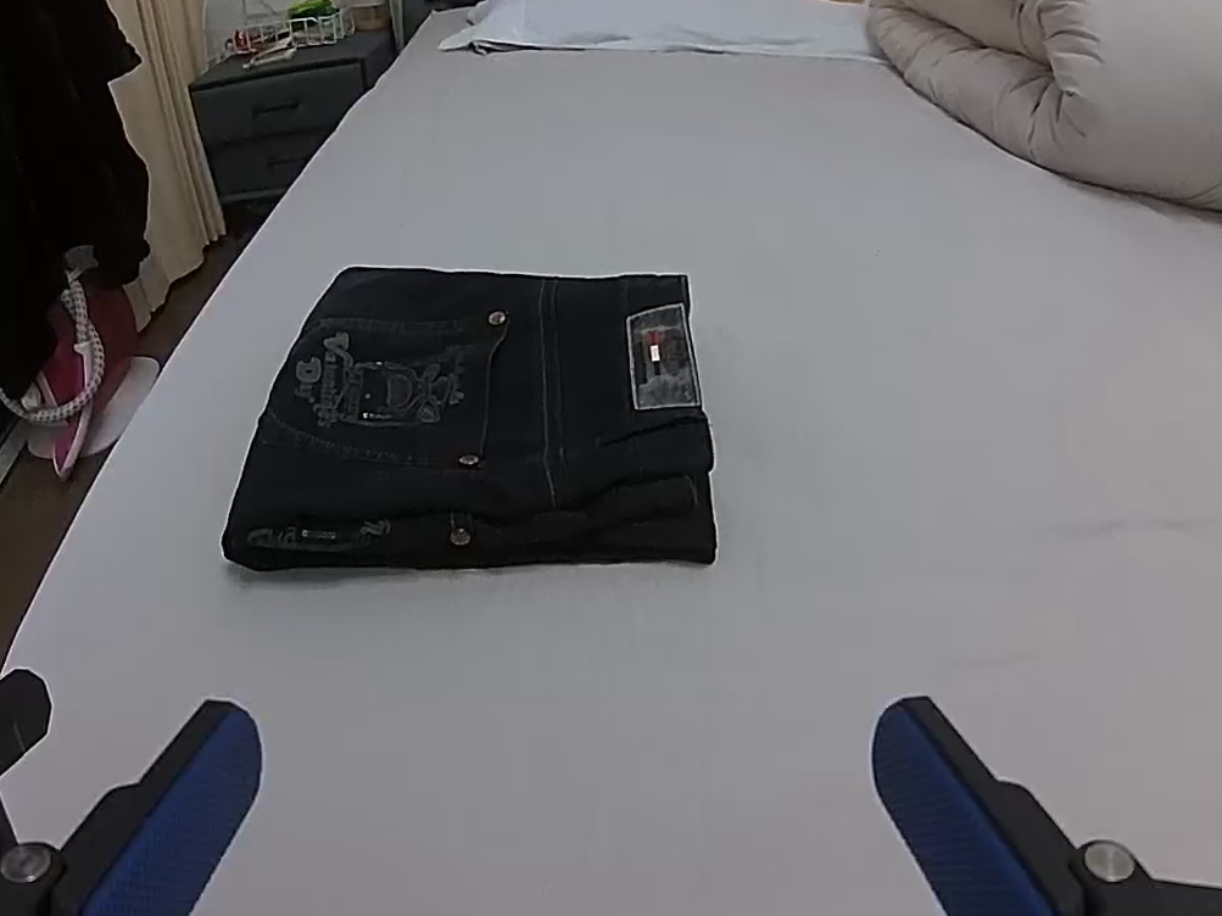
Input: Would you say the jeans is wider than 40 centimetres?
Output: No
